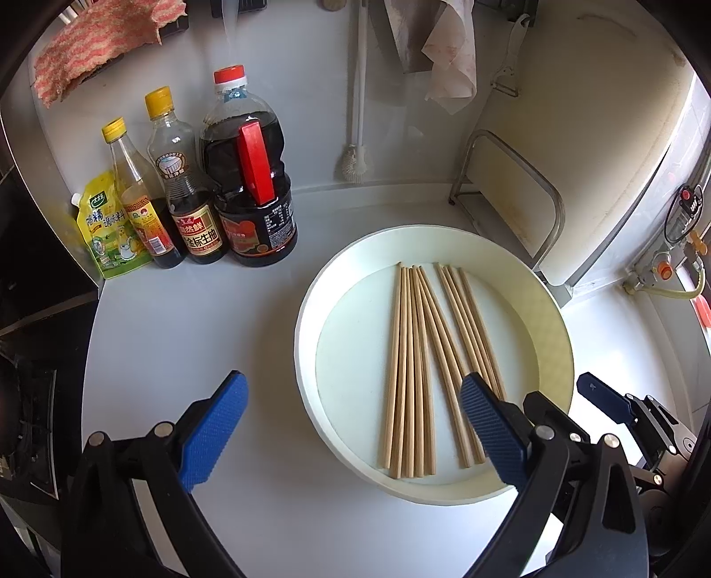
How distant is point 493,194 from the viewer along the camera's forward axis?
35.9 centimetres

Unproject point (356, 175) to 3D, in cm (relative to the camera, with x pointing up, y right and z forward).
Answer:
(18.5, 0.3, 38.4)

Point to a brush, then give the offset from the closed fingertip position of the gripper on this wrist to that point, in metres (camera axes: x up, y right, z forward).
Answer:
[355,161], offset (0.234, 0.002, 0.232)

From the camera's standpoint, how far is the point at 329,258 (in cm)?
38.1

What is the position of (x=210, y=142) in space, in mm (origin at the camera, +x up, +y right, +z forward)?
(157, -146, 216)

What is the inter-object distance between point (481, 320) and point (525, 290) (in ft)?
0.239

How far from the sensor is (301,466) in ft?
0.766

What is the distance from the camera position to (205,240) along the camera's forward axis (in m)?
0.329

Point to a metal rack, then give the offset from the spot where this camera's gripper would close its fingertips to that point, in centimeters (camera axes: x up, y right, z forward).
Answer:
(559, 213), offset (13.2, 23.7, 10.7)

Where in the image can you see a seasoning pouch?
[105,232]

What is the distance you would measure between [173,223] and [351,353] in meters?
0.307

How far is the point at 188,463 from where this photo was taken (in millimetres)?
56

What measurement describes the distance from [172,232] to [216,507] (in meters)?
0.360

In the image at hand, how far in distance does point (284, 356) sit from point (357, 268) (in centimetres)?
13.2

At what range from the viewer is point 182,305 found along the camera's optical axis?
1.073 feet

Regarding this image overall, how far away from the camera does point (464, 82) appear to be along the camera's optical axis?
0.706 ft

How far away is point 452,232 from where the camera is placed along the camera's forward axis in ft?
1.011

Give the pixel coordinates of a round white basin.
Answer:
(346, 326)

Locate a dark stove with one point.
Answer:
(25, 377)

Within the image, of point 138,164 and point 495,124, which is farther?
point 495,124

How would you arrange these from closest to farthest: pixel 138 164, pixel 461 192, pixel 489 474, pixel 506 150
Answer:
pixel 489 474, pixel 138 164, pixel 506 150, pixel 461 192

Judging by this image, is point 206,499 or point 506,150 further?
point 506,150
